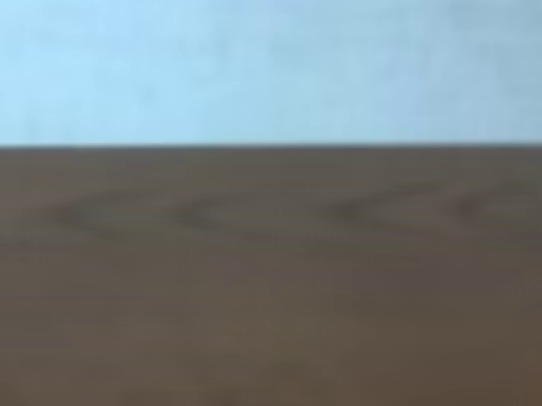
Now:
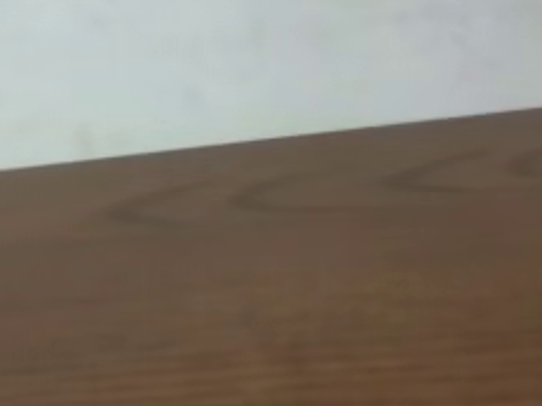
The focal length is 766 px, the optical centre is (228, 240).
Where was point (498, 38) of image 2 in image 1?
[456, 72]
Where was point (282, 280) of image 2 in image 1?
[222, 313]
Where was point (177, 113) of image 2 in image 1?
[128, 109]
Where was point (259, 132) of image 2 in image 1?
[210, 136]
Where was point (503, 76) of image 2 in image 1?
[455, 108]
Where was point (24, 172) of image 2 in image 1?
out of view
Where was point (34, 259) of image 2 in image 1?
out of view
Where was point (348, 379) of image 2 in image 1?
out of view
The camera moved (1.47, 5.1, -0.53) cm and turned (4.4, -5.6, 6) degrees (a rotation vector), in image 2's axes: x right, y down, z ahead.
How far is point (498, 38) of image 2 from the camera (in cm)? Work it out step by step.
In image 1: (456, 72)
Lens distortion: small
With the camera's turn undone = (456, 72) rotated by (-4.4, 5.6, -6) degrees = (520, 101)
Disparity in y = 101 - 38 = 63 px
Pixels from centre = 101 - 240 = -139 px
Depth = (focal length * move down - pixels from centre * move ahead) / disparity = (766 * 5.1 - (-139) * (-0.53)) / 63 = (3906.6 - 73.67) / 63 = 3832.93 / 63 = 60.8 cm
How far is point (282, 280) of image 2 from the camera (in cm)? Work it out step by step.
In image 1: (222, 313)
Lens distortion: small
With the camera's turn undone = (222, 313) rotated by (-4.4, 5.6, -6) degrees = (308, 370)
Disparity in y = 370 - 280 = 90 px
Pixels from centre = 370 - 240 = 130 px
Depth = (focal length * move down - pixels from centre * move ahead) / disparity = (766 * 5.1 - 130 * (-0.53)) / 90 = (3906.6 - (-68.9)) / 90 = 3975.5 / 90 = 44.2 cm
